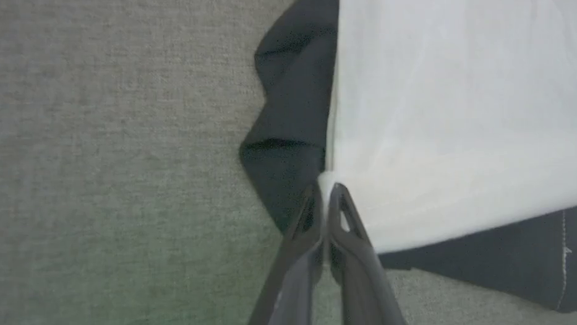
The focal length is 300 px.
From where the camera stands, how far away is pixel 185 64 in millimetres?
126

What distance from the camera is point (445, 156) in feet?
0.470

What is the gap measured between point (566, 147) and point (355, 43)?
0.144 m

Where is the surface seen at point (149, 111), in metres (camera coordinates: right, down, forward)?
(-0.052, -0.019, 0.119)

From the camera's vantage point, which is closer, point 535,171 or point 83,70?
point 83,70

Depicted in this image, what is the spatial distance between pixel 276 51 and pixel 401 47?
6.1 cm

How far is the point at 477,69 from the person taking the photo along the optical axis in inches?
6.16

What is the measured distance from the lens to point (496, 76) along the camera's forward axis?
0.521ft

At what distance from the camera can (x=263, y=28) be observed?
0.138 m

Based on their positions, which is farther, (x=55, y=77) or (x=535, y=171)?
(x=535, y=171)

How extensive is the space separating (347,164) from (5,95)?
0.415 ft

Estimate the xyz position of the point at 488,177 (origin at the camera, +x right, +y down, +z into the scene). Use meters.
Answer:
(0.101, 0.007, 0.145)

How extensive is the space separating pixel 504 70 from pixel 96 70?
19.7cm

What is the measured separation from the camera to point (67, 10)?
0.119 m

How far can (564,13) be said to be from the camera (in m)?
0.181

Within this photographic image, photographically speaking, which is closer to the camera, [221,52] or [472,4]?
[221,52]

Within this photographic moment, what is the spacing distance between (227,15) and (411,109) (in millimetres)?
94

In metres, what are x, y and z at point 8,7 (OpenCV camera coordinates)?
(-0.103, -0.057, 0.116)

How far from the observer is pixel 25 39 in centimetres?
11.4

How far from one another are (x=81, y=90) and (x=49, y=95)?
0.034 feet

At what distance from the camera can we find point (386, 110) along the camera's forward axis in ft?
0.453
